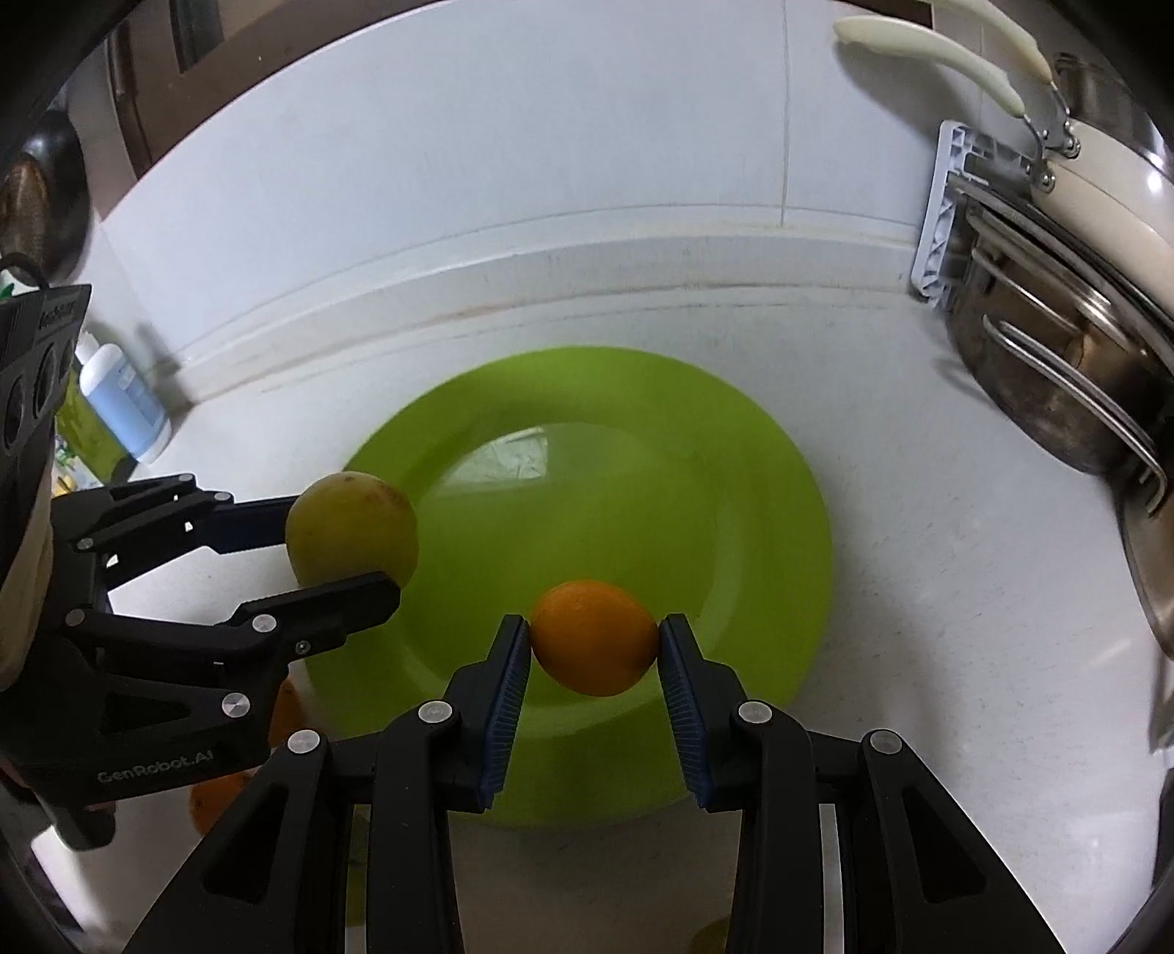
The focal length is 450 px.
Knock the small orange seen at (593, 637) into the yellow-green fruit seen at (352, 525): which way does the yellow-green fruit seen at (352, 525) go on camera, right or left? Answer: Left
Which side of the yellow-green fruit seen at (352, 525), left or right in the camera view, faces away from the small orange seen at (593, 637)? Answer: Left
